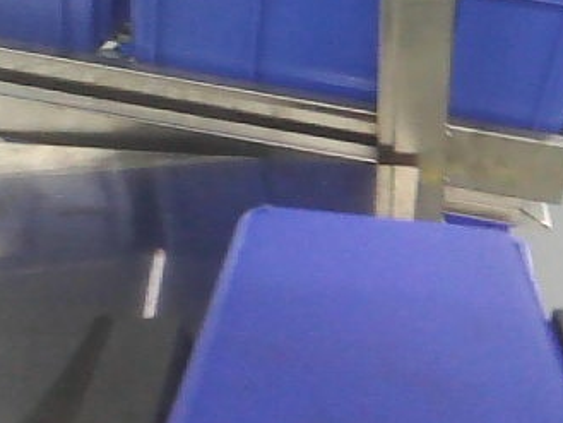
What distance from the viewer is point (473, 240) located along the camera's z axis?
0.118 m

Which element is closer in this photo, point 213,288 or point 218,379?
point 218,379

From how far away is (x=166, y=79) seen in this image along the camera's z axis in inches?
32.50

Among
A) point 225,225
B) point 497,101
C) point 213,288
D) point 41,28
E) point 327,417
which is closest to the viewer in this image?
point 327,417

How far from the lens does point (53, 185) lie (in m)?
0.754

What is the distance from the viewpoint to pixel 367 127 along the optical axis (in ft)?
2.660

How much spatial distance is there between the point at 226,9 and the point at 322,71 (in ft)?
0.356

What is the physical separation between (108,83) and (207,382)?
2.546ft

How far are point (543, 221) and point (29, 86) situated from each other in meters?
0.516

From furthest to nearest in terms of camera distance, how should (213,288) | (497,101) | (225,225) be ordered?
(497,101) → (225,225) → (213,288)

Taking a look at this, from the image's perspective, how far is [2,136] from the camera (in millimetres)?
847

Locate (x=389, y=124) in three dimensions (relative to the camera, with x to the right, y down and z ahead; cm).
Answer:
(9.8, -7.9, 75.6)

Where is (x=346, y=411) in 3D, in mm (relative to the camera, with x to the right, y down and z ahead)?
(7, 20, 87)

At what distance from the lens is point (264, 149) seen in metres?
0.805

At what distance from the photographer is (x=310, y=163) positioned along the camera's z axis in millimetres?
782

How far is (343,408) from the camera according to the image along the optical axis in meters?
0.088

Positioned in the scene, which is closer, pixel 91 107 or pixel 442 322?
pixel 442 322

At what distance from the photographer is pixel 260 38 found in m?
0.812

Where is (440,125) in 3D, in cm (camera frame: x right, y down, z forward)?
(14.2, -7.6, 74.2)

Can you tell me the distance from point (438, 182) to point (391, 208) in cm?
9.0

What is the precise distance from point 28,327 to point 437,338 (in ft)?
1.737

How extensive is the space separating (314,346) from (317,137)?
28.36 inches
